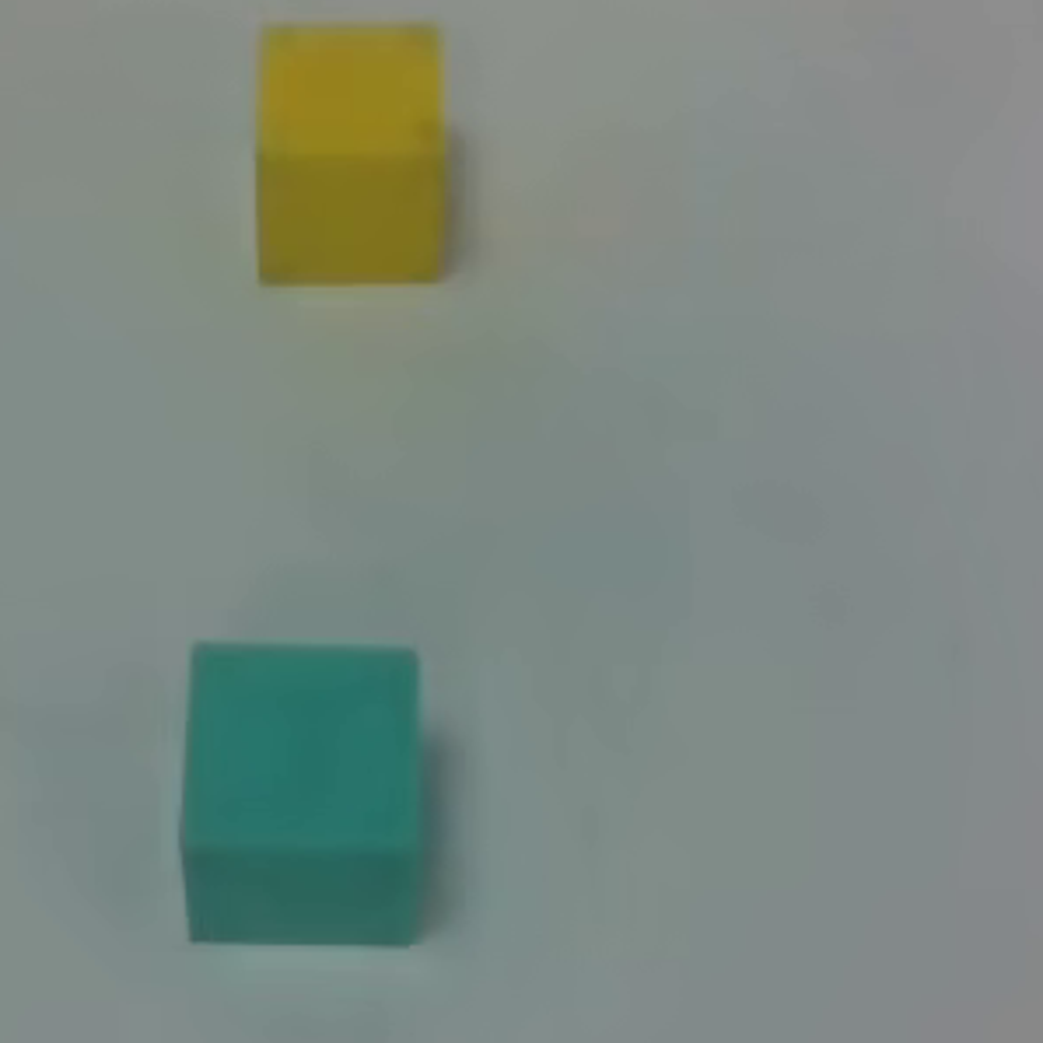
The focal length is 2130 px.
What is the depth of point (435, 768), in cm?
40.0
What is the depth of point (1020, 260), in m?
0.473
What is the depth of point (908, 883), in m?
0.384
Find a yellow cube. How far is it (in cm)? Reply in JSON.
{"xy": [355, 148], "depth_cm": 44.6}
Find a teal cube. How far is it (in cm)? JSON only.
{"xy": [306, 789], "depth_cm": 35.9}
